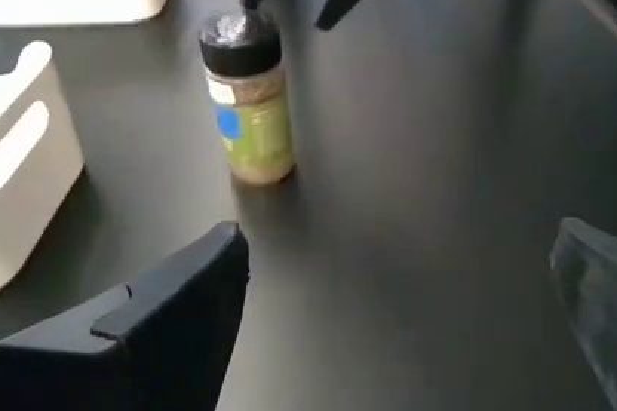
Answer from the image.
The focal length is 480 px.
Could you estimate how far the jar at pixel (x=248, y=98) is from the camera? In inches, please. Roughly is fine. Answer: About 11 in.
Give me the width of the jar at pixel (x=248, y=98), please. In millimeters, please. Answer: 42 mm
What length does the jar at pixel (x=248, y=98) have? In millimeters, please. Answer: It's about 107 mm long.
